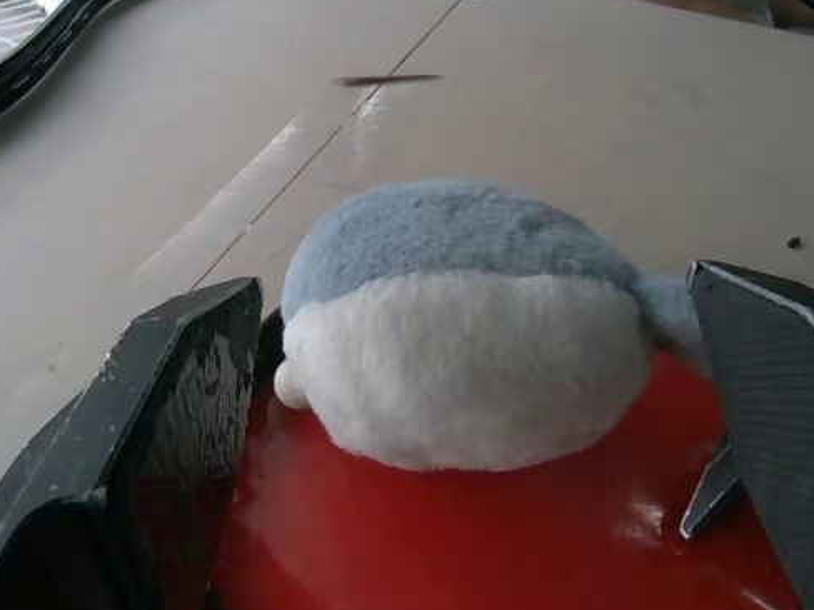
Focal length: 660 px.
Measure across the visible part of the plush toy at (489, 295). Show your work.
Actual size: about 5.9 cm
Endpoints: (489, 184), (489, 469)
Size in the image = 469 - 184 = 285 px
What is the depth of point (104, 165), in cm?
27.4
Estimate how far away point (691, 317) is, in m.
0.116
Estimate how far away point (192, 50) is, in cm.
37.4
